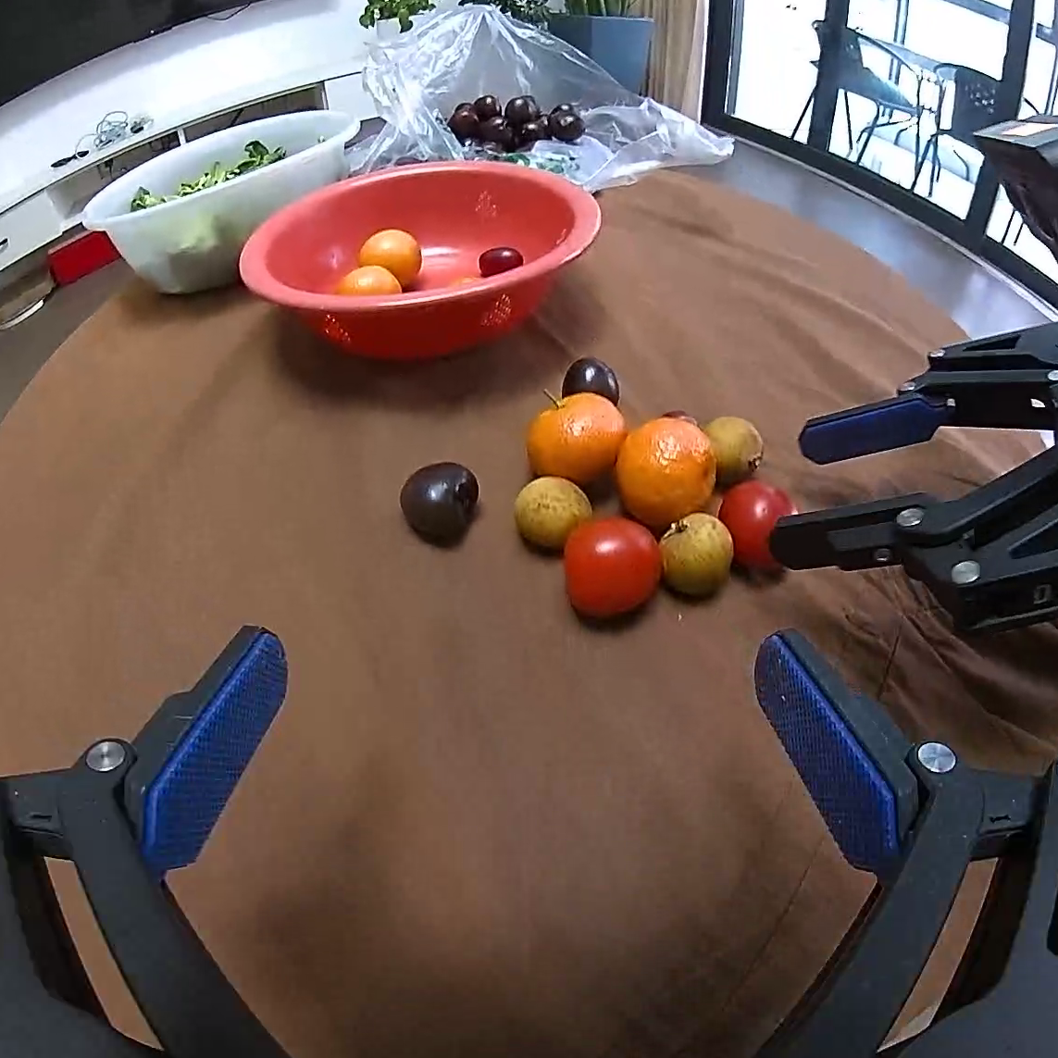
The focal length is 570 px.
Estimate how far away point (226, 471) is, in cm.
23.8
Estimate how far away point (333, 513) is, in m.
0.22
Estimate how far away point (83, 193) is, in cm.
141.8
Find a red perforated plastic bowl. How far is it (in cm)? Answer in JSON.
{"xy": [462, 209], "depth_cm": 35.5}
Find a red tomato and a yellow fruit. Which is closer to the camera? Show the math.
Red tomato: pixel (611, 556), depth ≈ 17.5 cm
Yellow fruit: pixel (554, 506), depth ≈ 19.6 cm
Compare the depths: 17.5 < 19.6
Closer to the camera: red tomato
